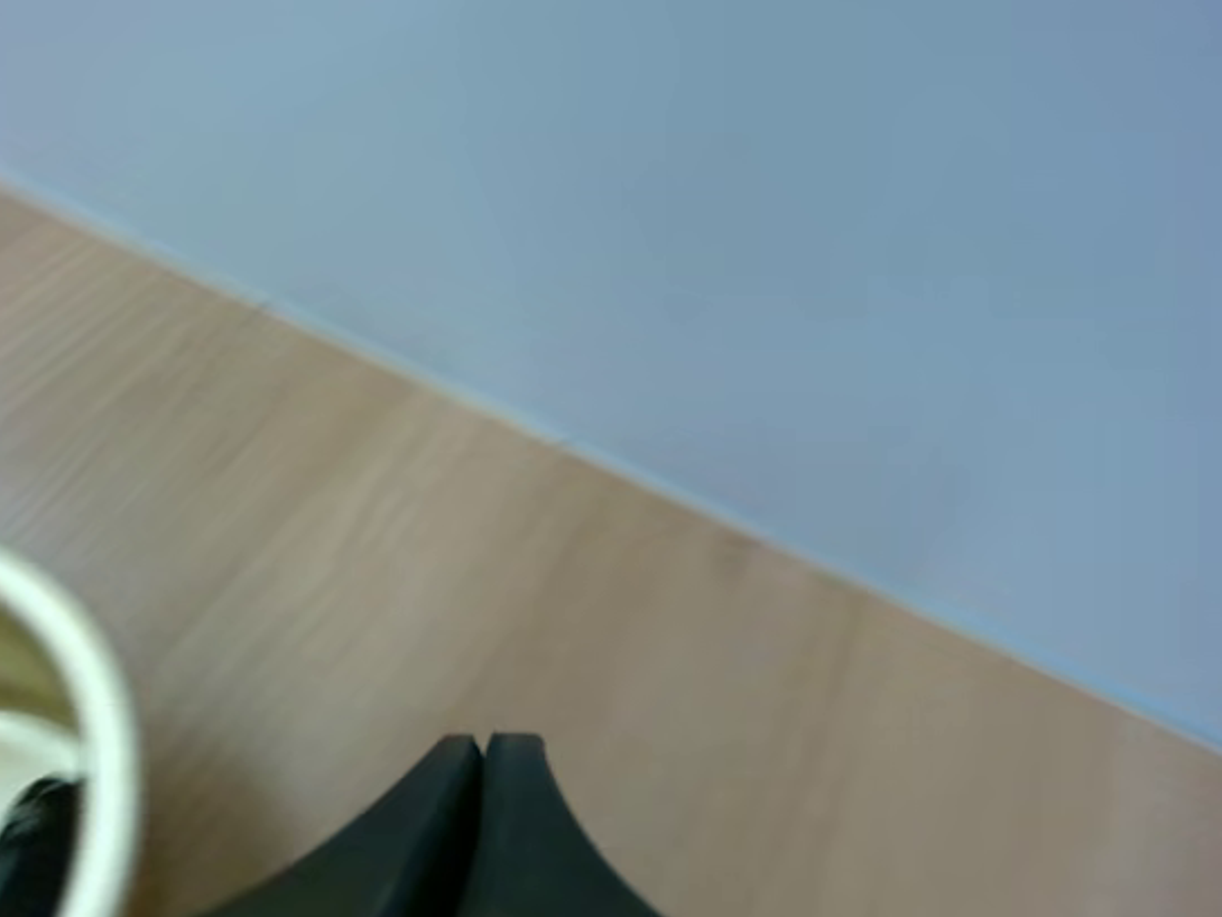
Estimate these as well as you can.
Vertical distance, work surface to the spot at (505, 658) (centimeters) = 0
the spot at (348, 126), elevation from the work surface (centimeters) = 10
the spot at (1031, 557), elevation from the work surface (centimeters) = 5
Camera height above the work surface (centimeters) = 25
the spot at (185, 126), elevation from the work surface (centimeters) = 7
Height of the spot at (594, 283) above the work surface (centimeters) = 8
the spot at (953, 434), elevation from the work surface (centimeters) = 8
